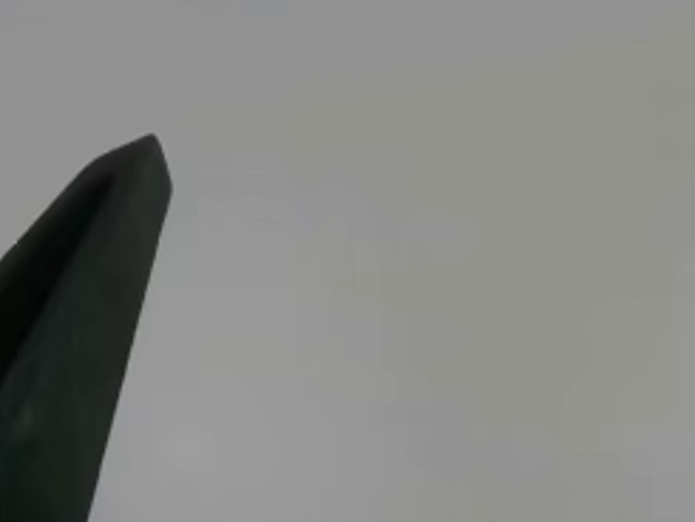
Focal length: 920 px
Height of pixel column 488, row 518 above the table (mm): 0
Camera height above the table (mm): 218
